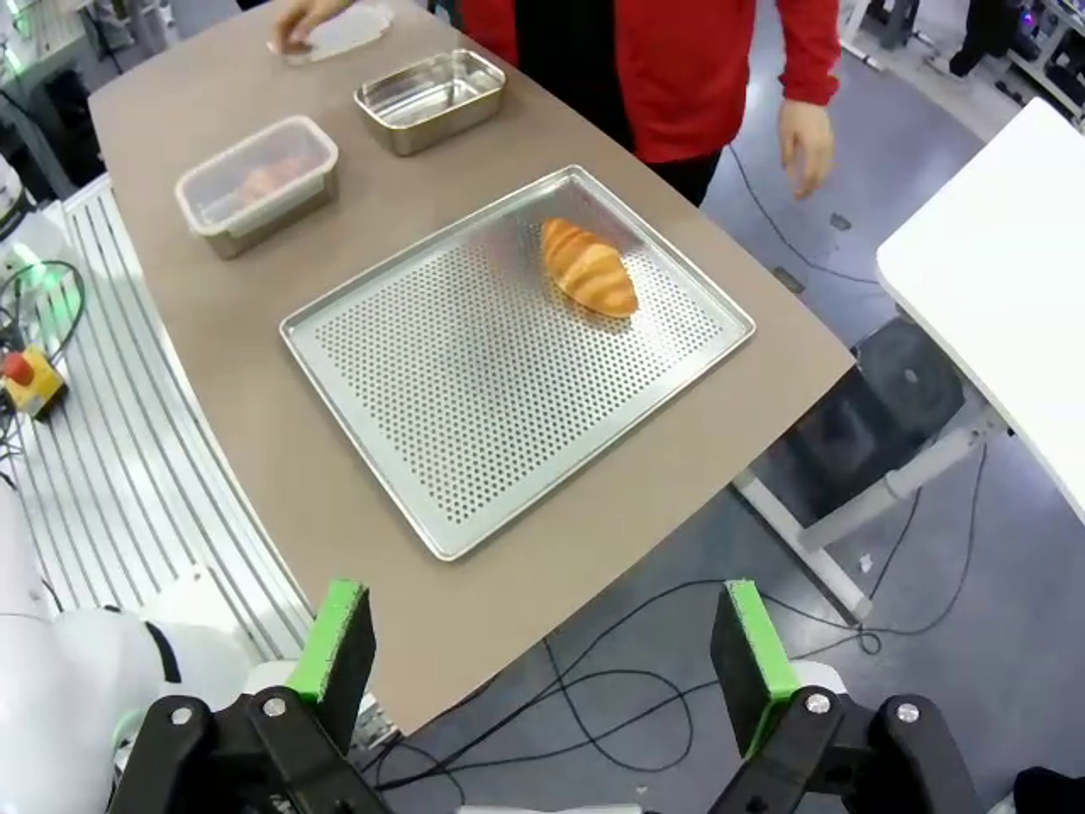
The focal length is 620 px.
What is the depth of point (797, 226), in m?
1.949
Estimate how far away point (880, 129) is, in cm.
231.6
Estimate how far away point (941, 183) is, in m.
2.196
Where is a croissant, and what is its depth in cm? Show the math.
Location: (589, 270)
Endpoints: (570, 300), (604, 240)
Apparent size = sqrt((604 - 570)^2 + (300 - 240)^2) = 69 px
True size: about 7.2 cm
Depth = focal length * true size / apparent size = 620 * 7.2 / 69 = 64.7 cm
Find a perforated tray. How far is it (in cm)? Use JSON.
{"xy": [477, 409], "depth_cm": 57.5}
